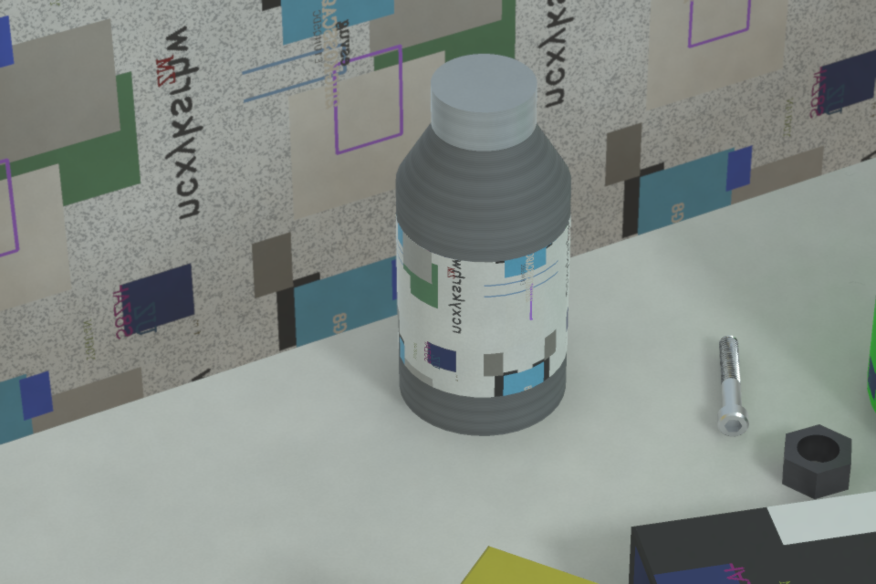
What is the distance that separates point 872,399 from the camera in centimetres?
86.0

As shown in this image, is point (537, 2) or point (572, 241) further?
point (572, 241)

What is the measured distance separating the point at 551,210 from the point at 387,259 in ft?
1.62

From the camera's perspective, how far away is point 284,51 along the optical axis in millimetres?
1219

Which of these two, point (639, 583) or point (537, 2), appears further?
point (537, 2)

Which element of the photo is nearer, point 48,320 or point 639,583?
point 639,583

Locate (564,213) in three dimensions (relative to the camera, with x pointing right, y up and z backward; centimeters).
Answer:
(3.6, 2.2, -83.0)

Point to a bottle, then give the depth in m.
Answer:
(483, 255), 0.820 m

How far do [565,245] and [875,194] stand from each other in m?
0.16

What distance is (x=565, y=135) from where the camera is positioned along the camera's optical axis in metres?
1.32

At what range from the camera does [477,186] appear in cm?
81.3

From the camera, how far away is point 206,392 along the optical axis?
0.88 metres

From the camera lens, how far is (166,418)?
2.849 ft

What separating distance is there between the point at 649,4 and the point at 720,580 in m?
0.57

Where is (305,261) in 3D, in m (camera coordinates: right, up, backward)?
(-0.059, 0.014, -1.289)

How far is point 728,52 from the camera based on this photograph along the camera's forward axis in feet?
4.41

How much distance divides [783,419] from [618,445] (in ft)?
0.17

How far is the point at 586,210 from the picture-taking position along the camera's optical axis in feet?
4.45
